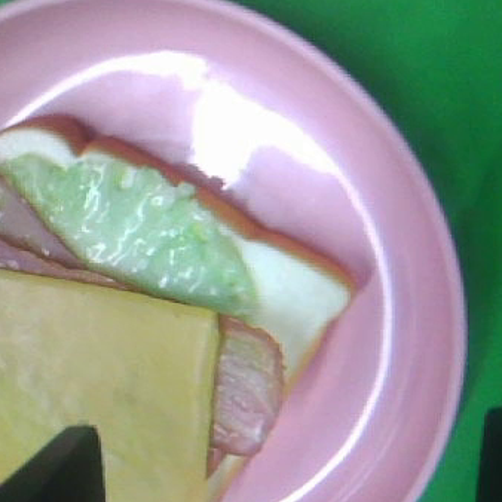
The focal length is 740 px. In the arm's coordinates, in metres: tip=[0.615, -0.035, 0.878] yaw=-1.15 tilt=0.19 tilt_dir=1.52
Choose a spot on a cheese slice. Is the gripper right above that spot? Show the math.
Cheese slice: pixel (60, 354)
Going straight down, the gripper lands at: (335, 278)
Gap right in the picture ≈ -0.086 m
Gap up in the picture ≈ -0.026 m
Picture right, in the arm's axes = (cos(yaw), sin(yaw)) = (cos(-1.15), sin(-1.15)) = (0.408, -0.913)
Picture up, in the arm's axes = (-sin(yaw), cos(yaw)) = (0.913, 0.408)
Move = gap right × picture right + gap up × picture up = -0.086 × (0.408, -0.913) + (-0.026) × (0.913, 0.408) = (-0.059, 0.068) m
Goal = tip + move = (0.615, -0.035) + (-0.059, 0.068) = (0.556, 0.033) m
Distance to move = √((-0.059)² + 0.068²) = 0.090 m
Lined up (within 0.02 m)? 0.090 ≥ 0.02, so no
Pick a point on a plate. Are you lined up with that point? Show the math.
Plate: pixel (171, 69)
Going straight down, the gripper lands at: (335, 278)
Gap right in the picture ≈ -0.056 m
Gap up in the picture ≈ 0.062 m
Picture right, in the arm's axes = (cos(yaw), sin(yaw)) = (cos(-1.15), sin(-1.15)) = (0.408, -0.913)
Picture up, in the arm's axes = (-sin(yaw), cos(yaw)) = (0.913, 0.408)
Move = gap right × picture right + gap up × picture up = -0.056 × (0.408, -0.913) + 0.062 × (0.913, 0.408) = (0.034, 0.076) m
Goal = tip + move = (0.615, -0.035) + (0.034, 0.076) = (0.649, 0.041) m
Distance to move = √(0.034² + 0.076²) = 0.083 m
Lined up (within 0.02 m)? 0.083 ≥ 0.02, so no
